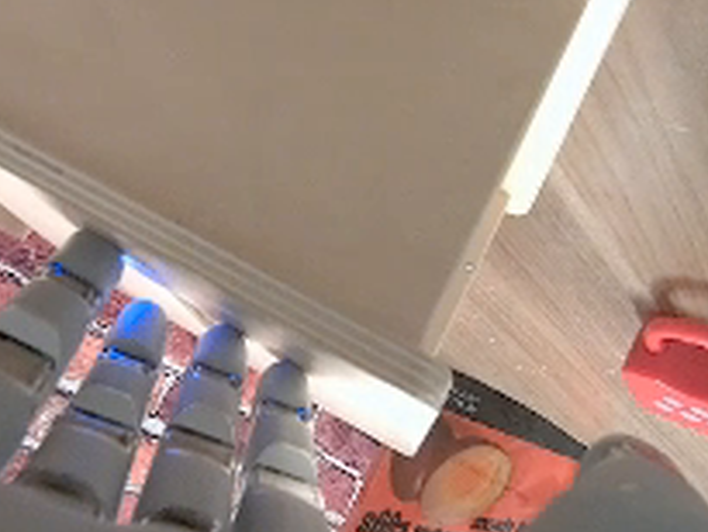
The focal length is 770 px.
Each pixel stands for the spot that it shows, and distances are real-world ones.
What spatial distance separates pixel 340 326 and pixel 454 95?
0.055 meters

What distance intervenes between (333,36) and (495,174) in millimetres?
47

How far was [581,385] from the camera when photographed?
0.544 m

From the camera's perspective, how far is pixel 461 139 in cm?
17.2

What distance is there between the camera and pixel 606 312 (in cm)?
39.7

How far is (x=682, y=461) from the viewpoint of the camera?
1.929ft

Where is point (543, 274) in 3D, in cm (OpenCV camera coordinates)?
(9.2, 0.6, 39.2)

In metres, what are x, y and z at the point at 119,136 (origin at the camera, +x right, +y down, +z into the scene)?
(-0.054, -0.027, 0.175)

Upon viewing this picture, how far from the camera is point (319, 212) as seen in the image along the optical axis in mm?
168

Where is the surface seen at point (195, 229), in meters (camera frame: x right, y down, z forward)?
(-0.035, -0.007, 0.167)

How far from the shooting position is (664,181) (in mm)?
266

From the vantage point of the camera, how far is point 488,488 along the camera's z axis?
70.0 centimetres

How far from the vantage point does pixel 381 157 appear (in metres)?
0.172

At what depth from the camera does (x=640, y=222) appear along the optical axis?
299mm
